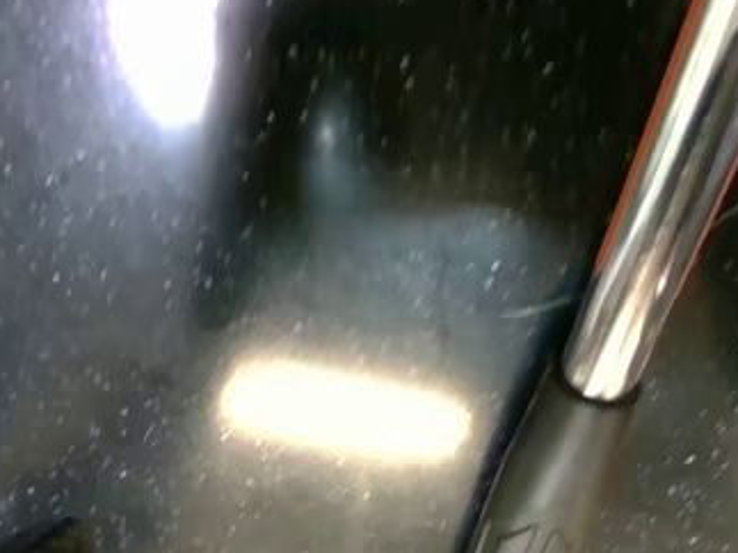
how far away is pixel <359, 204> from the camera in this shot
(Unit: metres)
0.094 m
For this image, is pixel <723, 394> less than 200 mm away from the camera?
yes
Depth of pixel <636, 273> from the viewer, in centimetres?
8.4 cm
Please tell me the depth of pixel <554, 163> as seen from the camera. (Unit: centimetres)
8.6 cm
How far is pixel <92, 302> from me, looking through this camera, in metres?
0.110 m
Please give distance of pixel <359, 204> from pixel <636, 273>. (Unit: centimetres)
3.4 cm
